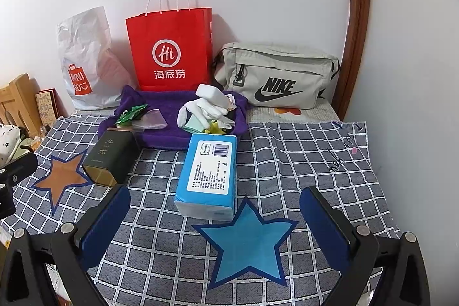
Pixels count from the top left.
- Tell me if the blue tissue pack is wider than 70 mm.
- yes
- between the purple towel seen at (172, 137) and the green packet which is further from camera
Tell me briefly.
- I'd go with the green packet.
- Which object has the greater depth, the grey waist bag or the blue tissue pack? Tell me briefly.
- That would be the grey waist bag.
